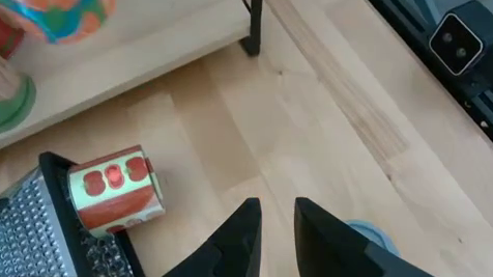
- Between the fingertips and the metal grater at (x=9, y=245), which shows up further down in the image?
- In the image, the metal grater at (x=9, y=245) appears further down.
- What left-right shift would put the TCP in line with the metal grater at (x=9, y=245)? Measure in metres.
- Roughly 0.181 metres left.
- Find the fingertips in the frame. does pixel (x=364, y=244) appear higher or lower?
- In the frame, pixel (x=364, y=244) appears lower than the fingertips.
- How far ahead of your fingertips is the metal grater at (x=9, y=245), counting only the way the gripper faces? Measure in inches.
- Something like 4.2 inches.
